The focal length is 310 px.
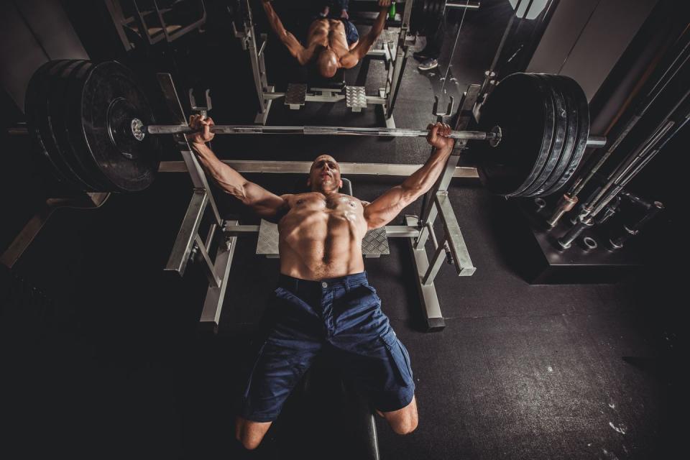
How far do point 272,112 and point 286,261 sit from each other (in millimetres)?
2641

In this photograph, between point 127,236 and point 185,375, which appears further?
point 127,236

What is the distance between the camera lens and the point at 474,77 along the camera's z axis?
462cm

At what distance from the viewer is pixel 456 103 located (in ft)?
14.0

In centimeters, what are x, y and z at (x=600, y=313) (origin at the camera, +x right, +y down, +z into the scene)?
(194, 64, 232)

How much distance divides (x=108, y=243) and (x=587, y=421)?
362 centimetres

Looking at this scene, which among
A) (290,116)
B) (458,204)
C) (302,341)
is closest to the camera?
(302,341)

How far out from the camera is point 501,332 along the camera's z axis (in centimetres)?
218

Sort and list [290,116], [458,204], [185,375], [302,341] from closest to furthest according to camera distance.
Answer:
[302,341]
[185,375]
[458,204]
[290,116]

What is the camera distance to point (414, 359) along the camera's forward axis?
2.04 m

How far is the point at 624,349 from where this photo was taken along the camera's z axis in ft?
7.02

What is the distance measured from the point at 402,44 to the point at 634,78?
6.27ft

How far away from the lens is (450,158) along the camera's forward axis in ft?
5.86

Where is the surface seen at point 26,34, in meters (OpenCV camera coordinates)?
(-3.21, -1.97, 3.08)

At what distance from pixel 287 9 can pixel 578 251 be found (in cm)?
528

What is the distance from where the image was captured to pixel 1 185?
2443 millimetres

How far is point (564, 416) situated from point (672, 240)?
1.82m

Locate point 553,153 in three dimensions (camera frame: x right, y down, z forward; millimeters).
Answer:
(946, -348, 1393)

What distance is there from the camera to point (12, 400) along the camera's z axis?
171cm

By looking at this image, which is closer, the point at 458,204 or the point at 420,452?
the point at 420,452

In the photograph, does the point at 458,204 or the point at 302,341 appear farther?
the point at 458,204

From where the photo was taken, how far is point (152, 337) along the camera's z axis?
202 cm

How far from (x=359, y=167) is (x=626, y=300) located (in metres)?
2.51
